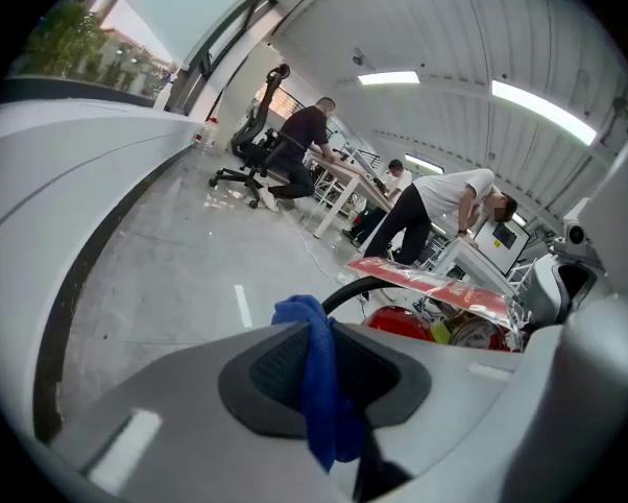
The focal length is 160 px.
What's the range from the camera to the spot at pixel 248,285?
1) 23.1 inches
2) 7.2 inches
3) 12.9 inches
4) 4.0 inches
1)

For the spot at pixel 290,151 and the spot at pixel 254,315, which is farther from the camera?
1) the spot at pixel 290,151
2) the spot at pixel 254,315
1)

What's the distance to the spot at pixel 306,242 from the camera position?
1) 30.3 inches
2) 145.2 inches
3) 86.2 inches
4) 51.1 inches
4)

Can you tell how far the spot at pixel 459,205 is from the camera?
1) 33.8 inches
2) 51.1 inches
1)

